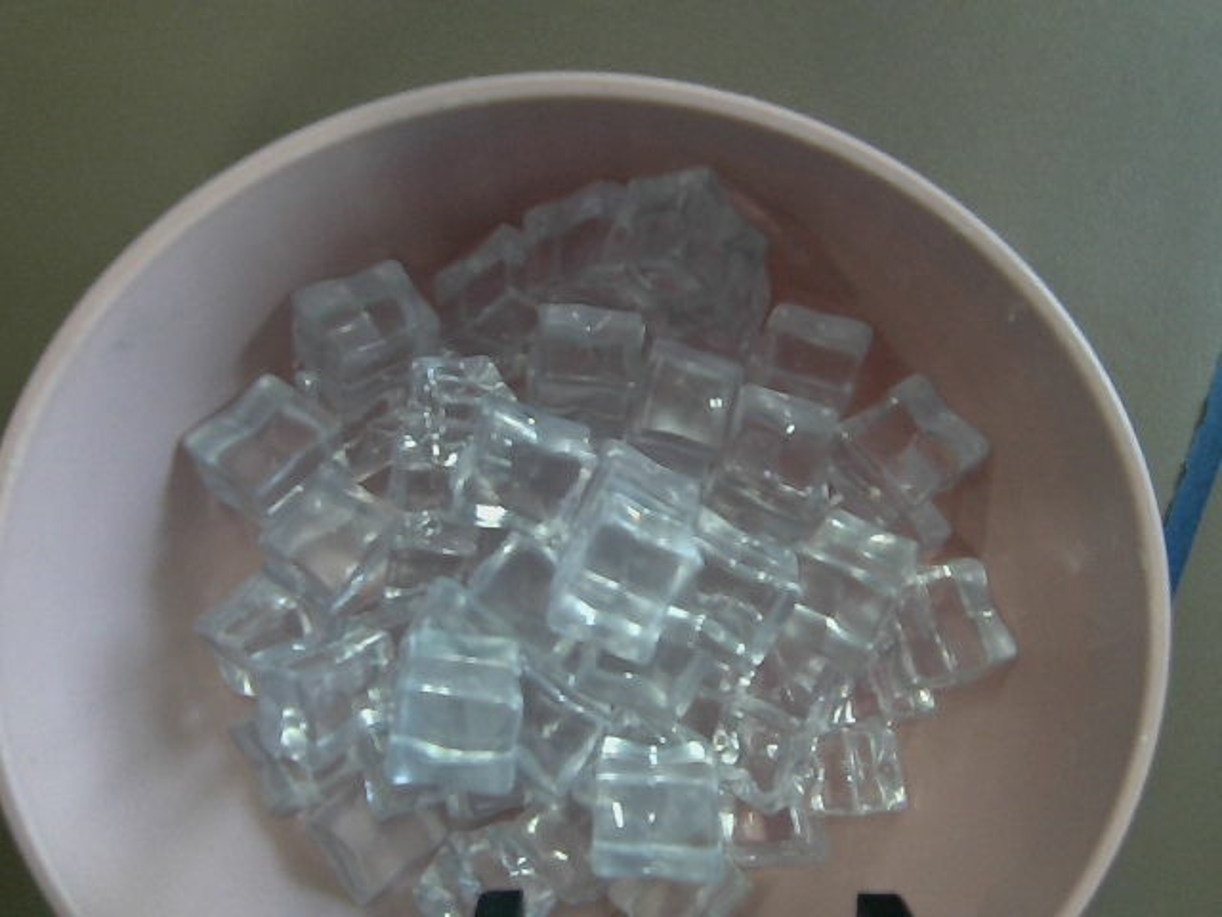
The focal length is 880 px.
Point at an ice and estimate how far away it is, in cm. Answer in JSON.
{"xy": [264, 444], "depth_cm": 18.5}
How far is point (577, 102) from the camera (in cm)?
13.0
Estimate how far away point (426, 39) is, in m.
0.22
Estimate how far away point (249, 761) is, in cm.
20.3
